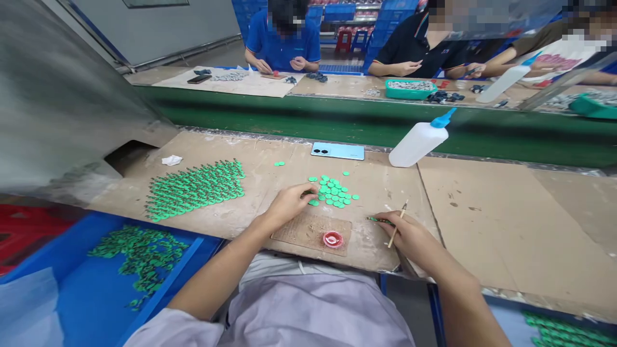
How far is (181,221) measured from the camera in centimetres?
36.4

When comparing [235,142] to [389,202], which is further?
[235,142]

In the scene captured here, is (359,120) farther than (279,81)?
No

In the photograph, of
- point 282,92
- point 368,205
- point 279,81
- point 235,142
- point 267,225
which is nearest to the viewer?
point 267,225

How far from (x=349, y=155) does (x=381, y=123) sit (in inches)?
11.05

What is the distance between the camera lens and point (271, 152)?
1.607 feet

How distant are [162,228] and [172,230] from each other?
42 millimetres

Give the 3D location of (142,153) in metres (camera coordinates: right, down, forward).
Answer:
(-0.521, -0.087, 0.503)

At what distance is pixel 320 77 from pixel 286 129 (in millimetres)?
622

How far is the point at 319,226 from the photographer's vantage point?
1.119ft

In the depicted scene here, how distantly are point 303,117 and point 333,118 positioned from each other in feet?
0.400

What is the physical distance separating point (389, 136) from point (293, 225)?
504mm

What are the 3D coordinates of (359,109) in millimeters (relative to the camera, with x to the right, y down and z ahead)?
(253, -360, 652)

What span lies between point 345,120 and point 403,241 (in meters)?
0.552

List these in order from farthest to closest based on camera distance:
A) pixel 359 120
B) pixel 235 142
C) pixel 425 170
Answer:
pixel 359 120, pixel 235 142, pixel 425 170

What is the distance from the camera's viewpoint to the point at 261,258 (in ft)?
1.519

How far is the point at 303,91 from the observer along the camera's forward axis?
0.781 metres

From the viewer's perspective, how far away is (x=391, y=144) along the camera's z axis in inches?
20.12

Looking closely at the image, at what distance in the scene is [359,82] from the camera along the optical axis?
85.4 centimetres

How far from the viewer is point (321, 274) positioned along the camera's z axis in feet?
1.253

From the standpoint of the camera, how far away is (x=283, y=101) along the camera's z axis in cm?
71.2

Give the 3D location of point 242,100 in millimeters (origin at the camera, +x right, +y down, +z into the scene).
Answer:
(-271, -458, 723)

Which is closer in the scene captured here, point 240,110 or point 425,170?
point 425,170
